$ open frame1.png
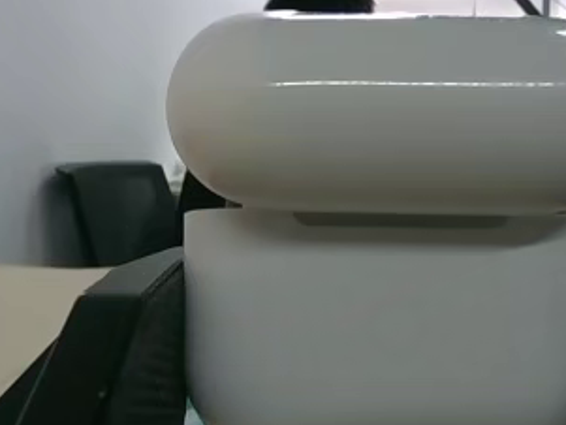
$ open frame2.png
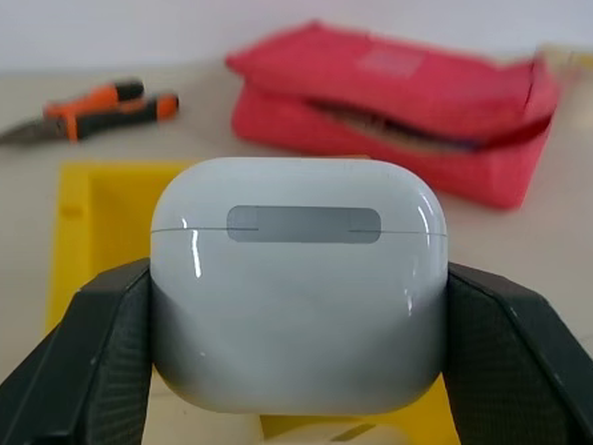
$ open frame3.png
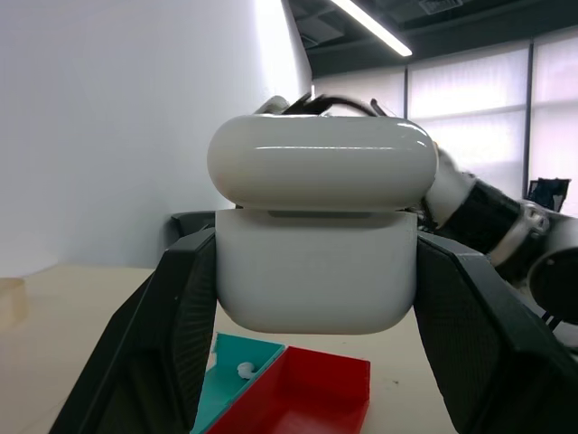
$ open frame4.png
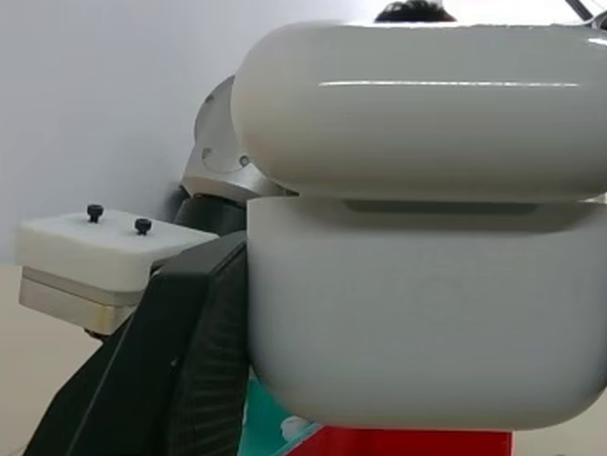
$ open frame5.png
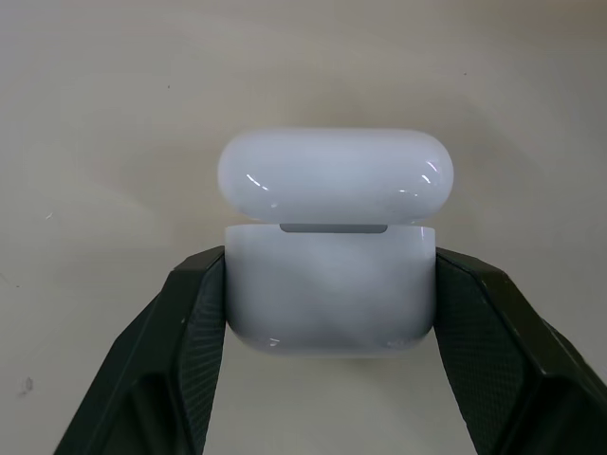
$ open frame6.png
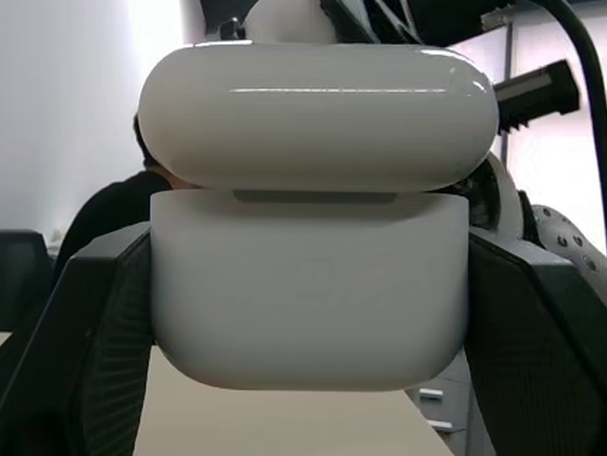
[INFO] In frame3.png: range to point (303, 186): 8 centimetres
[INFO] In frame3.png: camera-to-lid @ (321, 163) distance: 8 centimetres
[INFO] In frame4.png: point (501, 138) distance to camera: 7 centimetres
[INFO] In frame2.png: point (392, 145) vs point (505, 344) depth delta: 31 centimetres
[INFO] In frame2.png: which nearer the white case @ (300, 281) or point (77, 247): the white case @ (300, 281)
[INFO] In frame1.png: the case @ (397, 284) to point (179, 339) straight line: 3 centimetres
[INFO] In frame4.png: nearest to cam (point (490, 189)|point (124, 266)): point (490, 189)
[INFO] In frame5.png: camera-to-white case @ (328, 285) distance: 8 centimetres
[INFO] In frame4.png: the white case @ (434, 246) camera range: 8 centimetres
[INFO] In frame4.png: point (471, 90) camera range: 7 centimetres
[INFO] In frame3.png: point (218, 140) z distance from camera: 8 centimetres
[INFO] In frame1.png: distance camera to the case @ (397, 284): 8 centimetres
